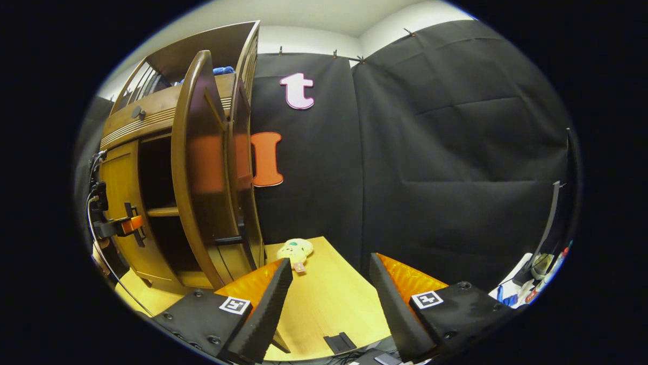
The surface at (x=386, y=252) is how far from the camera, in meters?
0.349

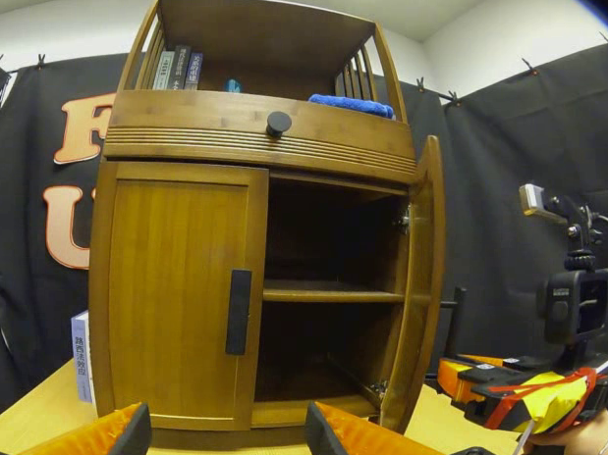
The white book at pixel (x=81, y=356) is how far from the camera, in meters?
0.527

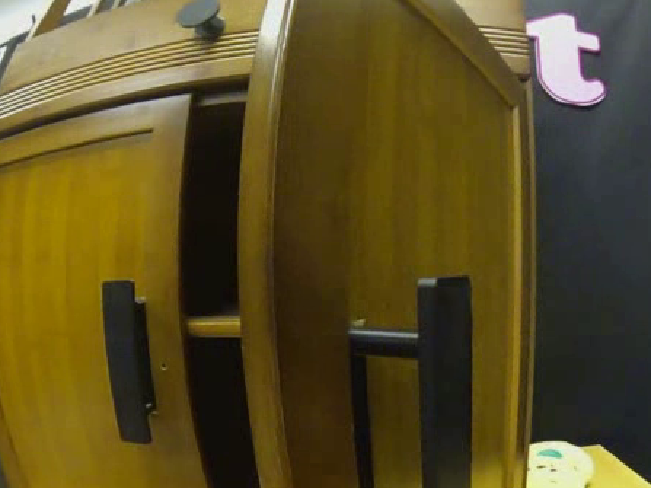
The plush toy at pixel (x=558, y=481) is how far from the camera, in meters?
0.195

